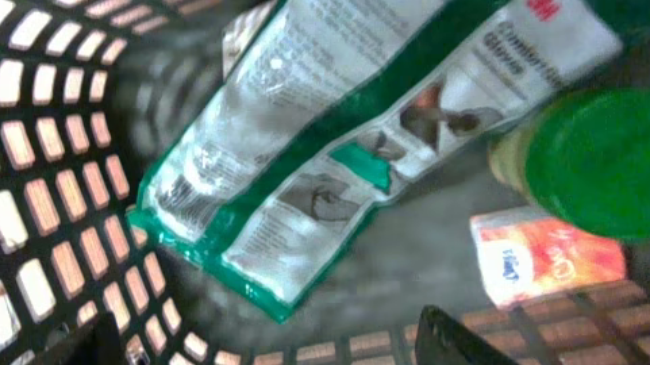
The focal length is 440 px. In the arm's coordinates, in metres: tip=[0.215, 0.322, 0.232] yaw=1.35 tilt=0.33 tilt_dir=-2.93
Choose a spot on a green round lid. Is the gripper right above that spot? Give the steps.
Green round lid: at (614, 160)
Going straight down, the gripper lands at: (312, 189)
Gap right in the picture ≈ 0.135 m
Gap up in the picture ≈ 0.028 m
Picture right, in the arm's axes = (cos(yaw), sin(yaw)) = (cos(1.35), sin(1.35)) = (0.219, 0.976)
Picture up, in the arm's axes = (-sin(yaw), cos(yaw)) = (-0.976, 0.219)
Move = gap right · picture right + gap up · picture up = 0.135 · (0.219, 0.976) + 0.028 · (-0.976, 0.219) = (0.002, 0.138) m
New position = tip + move = (0.215, 0.322) + (0.002, 0.138) = (0.217, 0.460) m
Distance to move = √(0.002² + 0.138²) = 0.138 m
Lined up (within 0.02 m)? 0.138 ≥ 0.02, so no
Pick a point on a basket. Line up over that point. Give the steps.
Basket: at (31, 64)
Going straight down, the gripper lands at: (312, 189)
Gap right in the picture ≈ -0.147 m
Gap up in the picture ≈ 0.071 m
Picture right, in the arm's axes = (cos(yaw), sin(yaw)) = (cos(1.35), sin(1.35)) = (0.219, 0.976)
Picture up, in the arm's axes = (-sin(yaw), cos(yaw)) = (-0.976, 0.219)
Move = gap right · picture right + gap up · picture up = -0.147 · (0.219, 0.976) + 0.071 · (-0.976, 0.219) = (-0.101, -0.128) m
New position = tip + move = (0.215, 0.322) + (-0.101, -0.128) = (0.114, 0.194) m
Distance to move = √((-0.101)² + (-0.128)²) = 0.163 m
Lined up already (within 0.02 m)? 0.163 ≥ 0.02, so no
